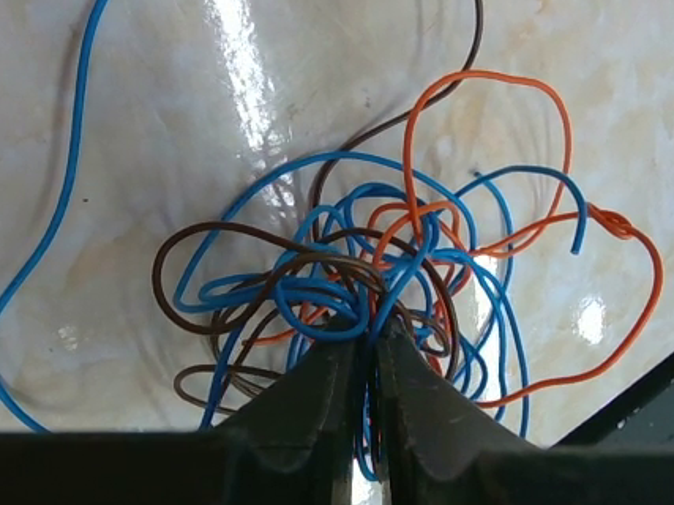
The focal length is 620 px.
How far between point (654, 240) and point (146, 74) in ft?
0.781

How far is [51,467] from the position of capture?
0.111ft

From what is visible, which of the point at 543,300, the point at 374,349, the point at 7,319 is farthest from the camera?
the point at 543,300

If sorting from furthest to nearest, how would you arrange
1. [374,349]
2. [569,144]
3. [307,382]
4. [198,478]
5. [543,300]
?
1. [543,300]
2. [569,144]
3. [374,349]
4. [307,382]
5. [198,478]

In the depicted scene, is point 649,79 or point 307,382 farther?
point 649,79

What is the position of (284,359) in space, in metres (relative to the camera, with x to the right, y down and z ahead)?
(-0.016, 0.032, 0.186)

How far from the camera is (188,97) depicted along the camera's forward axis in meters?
0.146

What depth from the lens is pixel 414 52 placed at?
0.175 metres

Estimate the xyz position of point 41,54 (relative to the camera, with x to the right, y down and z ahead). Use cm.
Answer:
(-6.0, -4.1, 12.8)

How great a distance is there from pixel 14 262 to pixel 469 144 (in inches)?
5.28

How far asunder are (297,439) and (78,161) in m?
0.092

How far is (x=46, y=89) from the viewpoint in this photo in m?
0.130

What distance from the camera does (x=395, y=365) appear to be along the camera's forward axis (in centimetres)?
10.7

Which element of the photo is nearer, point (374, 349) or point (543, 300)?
point (374, 349)

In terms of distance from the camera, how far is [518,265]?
23.3cm

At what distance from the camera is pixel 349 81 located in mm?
167

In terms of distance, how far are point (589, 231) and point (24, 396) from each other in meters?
0.210

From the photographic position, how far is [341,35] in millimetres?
162

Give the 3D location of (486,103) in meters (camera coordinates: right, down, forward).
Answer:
(0.048, -0.048, 0.196)

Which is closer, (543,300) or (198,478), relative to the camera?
(198,478)

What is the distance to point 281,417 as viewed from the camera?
8.5 cm

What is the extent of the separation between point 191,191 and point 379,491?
14.2 centimetres

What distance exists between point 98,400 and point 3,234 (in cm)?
5.0
